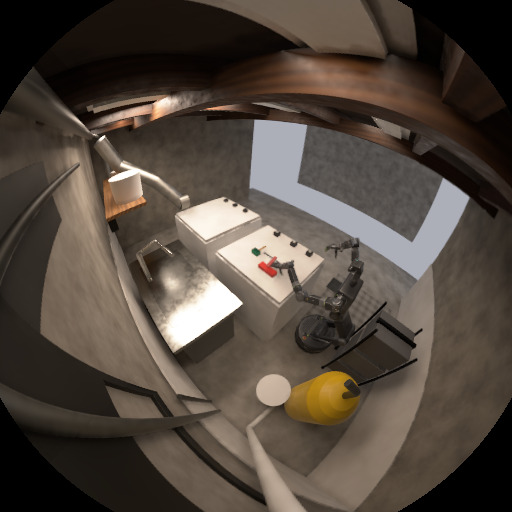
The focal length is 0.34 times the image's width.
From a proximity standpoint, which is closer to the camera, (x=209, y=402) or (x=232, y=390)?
(x=209, y=402)

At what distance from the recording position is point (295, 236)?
13.169 feet

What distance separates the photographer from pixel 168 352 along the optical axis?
1.651m

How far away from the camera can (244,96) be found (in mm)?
492

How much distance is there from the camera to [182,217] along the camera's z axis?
2328mm

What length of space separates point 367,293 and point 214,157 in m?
4.480

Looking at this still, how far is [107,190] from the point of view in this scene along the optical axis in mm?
1663

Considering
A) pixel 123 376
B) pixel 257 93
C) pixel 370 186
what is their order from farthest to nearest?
pixel 370 186, pixel 257 93, pixel 123 376

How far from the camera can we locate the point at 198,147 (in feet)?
10.735

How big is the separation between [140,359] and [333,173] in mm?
7314

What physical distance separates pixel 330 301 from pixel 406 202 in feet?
19.052

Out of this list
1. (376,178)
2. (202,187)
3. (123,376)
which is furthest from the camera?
(376,178)

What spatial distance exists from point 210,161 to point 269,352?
4087mm

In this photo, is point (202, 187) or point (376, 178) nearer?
point (202, 187)

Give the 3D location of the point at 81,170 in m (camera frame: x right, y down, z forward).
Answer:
(-1.661, -0.814, 0.937)

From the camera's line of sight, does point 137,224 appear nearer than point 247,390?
No

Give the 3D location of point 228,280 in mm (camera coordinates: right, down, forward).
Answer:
(-321, 286, 2027)

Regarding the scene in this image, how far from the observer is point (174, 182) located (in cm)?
336.7

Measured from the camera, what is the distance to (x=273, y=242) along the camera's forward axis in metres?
2.139

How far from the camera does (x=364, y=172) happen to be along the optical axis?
494.2cm

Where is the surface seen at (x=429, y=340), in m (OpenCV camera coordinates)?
(1.908, 0.929, 1.095)

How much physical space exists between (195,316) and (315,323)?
1.516m

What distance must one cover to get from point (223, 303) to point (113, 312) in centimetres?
103.9
